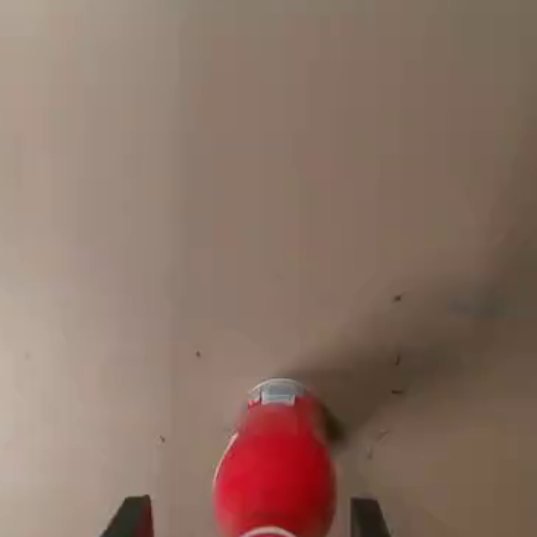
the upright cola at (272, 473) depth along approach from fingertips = 6 centimetres
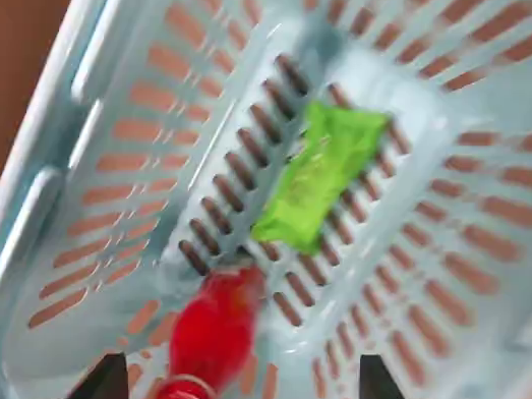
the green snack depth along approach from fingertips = 14 centimetres
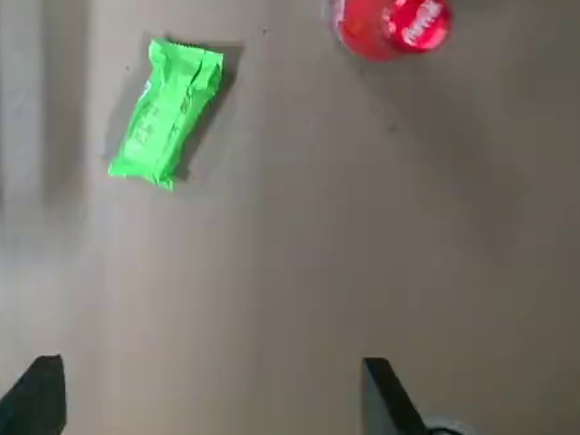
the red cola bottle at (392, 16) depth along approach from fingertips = 8 centimetres
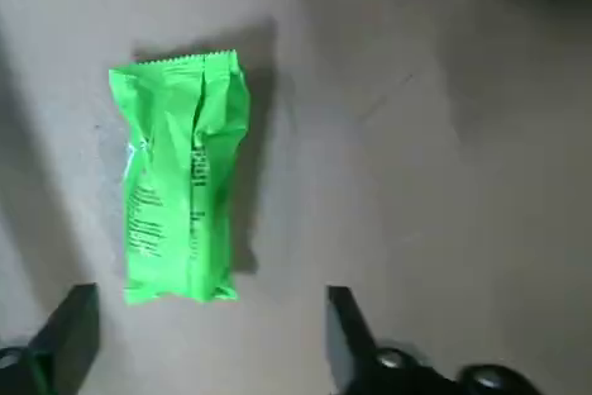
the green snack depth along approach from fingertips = 5 centimetres
